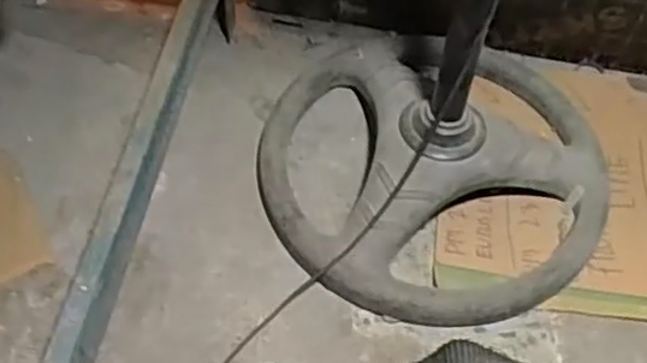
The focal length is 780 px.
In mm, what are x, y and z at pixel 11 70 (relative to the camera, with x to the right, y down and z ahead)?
(-406, -145, 1019)

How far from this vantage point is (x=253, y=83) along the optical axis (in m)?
1.021

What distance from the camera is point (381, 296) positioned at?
0.810m

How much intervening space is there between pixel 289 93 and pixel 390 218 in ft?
0.787

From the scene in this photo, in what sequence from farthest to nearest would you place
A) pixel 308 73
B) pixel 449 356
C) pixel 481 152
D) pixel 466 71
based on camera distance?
pixel 308 73 → pixel 481 152 → pixel 466 71 → pixel 449 356

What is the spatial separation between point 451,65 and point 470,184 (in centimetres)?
14.6

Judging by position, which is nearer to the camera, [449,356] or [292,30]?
[449,356]

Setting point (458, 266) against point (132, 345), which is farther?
point (458, 266)

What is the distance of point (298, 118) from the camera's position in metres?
0.977

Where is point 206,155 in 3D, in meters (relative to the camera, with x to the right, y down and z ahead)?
(-0.143, -0.032, 0.949)

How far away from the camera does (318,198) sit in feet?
2.992

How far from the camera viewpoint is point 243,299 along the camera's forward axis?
836 millimetres

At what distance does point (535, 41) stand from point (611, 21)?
107 millimetres

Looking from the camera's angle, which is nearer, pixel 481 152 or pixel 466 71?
pixel 466 71

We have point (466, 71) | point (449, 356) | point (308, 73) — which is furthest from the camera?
point (308, 73)

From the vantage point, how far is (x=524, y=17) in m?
1.029

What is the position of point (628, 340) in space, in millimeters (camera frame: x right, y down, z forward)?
(325, 170, 820)

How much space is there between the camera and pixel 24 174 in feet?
2.992

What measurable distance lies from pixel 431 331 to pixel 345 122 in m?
0.313

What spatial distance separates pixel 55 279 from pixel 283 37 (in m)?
0.458

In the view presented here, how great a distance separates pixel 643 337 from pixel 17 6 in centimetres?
90.9

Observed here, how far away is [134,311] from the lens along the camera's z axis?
0.813m

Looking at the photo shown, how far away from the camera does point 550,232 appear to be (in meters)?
0.902
